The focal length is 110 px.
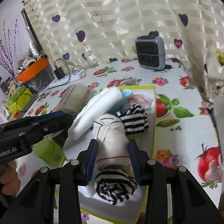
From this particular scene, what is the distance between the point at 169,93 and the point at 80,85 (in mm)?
255

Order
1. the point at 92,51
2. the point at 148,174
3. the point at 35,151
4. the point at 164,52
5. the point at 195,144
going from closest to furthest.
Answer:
1. the point at 148,174
2. the point at 195,144
3. the point at 35,151
4. the point at 164,52
5. the point at 92,51

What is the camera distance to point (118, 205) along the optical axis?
116 mm

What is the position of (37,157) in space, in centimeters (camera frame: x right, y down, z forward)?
(-21.6, 13.1, 22.9)

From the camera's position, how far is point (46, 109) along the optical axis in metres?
0.406

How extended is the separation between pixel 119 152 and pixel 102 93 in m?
0.101

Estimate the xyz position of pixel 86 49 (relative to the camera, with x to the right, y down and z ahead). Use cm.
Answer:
(-13.9, -34.4, 49.3)

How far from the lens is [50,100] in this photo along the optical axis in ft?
1.473

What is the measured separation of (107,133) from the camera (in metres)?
0.127

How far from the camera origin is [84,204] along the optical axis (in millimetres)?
126

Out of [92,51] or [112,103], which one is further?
[92,51]

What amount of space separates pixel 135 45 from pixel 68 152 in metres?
0.519

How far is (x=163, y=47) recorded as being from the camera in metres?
0.279

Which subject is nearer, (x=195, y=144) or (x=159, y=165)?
(x=159, y=165)

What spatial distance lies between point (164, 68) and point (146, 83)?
0.455 feet

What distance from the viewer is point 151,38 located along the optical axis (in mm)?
277

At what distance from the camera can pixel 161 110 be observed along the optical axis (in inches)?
8.79
